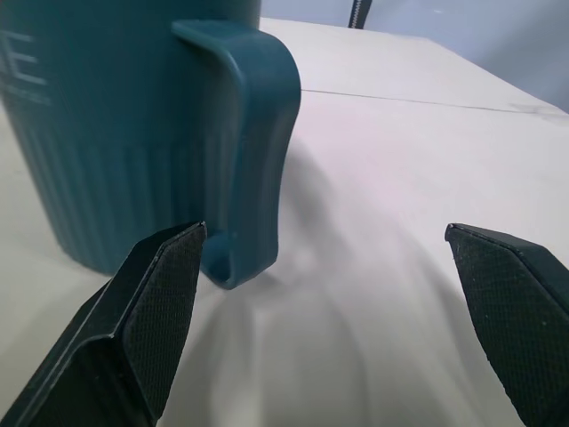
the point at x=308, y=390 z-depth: 10 centimetres
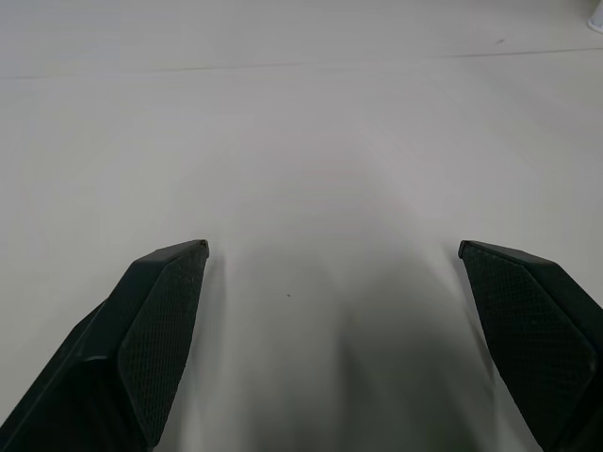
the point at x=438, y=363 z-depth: 10 centimetres
